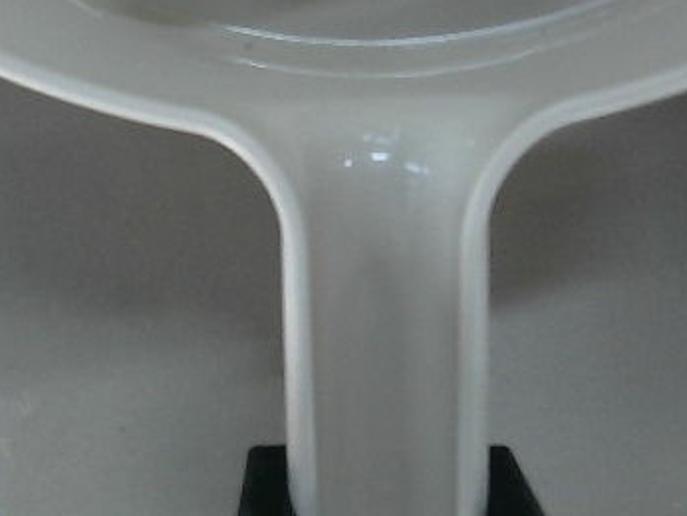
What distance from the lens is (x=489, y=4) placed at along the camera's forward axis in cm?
18.7

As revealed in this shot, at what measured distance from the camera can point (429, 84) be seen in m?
0.163

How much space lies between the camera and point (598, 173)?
0.716 ft

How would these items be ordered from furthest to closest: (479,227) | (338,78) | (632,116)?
(632,116) → (338,78) → (479,227)

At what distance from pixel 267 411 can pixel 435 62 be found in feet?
0.317

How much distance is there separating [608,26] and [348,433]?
0.306ft

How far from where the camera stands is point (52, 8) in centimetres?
17.9

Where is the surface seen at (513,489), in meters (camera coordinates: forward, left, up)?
(0.140, -0.026, -0.035)

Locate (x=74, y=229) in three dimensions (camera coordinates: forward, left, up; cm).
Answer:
(21.8, 6.4, 0.7)

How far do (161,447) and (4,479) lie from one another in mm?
41

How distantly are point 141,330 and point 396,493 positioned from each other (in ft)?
0.329

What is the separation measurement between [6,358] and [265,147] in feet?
0.380

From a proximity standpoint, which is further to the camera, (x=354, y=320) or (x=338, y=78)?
(x=338, y=78)

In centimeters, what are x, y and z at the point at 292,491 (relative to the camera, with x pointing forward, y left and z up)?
(14.2, 0.8, -3.6)

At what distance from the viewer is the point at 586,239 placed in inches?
8.72

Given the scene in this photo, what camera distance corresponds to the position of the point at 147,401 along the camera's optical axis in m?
0.228

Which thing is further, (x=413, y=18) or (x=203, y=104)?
(x=413, y=18)

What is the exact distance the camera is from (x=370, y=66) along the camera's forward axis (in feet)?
0.596

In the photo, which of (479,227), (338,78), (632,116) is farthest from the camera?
(632,116)

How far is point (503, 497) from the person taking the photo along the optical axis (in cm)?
13.8

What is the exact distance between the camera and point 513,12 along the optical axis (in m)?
0.187

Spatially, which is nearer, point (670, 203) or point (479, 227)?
point (479, 227)
